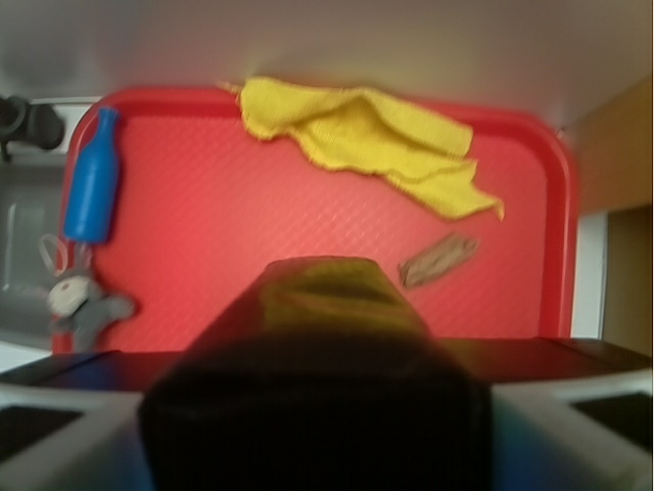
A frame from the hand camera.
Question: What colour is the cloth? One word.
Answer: Yellow

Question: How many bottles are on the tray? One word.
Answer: One

Question: How far is the spot at pixel [520, 57] located from the tray at [204, 235]?
Answer: 25.0 cm.

Question: Judge whether the spot at pixel [530, 169] lies more than 11 cm away from the camera.
Answer: Yes.

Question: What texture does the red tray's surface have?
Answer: A fine raised crosshatch texture

Question: Determine whether the tray at [204, 235] or the spot at pixel [520, 57] is closer to the camera.
Answer: The spot at pixel [520, 57].

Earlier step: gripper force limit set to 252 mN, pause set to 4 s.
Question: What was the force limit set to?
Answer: The gripper force limit was set to 252 mN.

Question: Work out which of the spot at pixel [83, 62] and the spot at pixel [38, 219] is closer to the camera.
Answer: The spot at pixel [83, 62].

